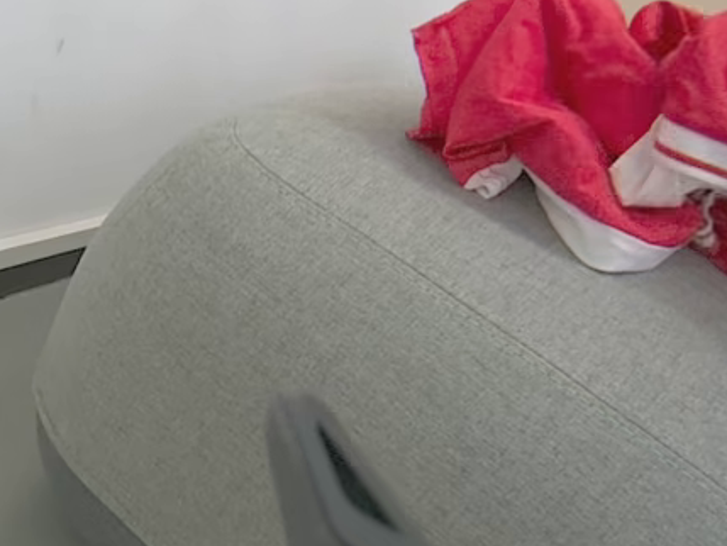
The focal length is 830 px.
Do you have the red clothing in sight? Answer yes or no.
Yes.
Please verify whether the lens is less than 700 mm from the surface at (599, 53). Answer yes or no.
Yes.
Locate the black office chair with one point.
I don't see any black office chair in this image.
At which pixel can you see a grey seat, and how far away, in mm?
(688, 523), 375 mm
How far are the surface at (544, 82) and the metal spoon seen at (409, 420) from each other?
I don't see a metal spoon.
